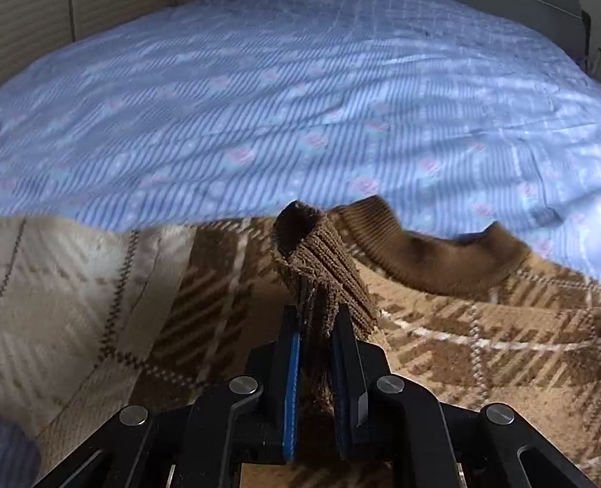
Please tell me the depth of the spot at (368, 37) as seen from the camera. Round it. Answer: Its depth is about 65 cm.
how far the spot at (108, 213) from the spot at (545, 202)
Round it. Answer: About 37 cm, straight-line.
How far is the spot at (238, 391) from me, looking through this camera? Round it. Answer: Around 7 cm.
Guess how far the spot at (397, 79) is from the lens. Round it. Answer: Somewhere near 46 cm.
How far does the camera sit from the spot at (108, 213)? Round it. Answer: Somewhere near 24 cm.
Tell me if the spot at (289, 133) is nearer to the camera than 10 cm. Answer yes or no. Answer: no
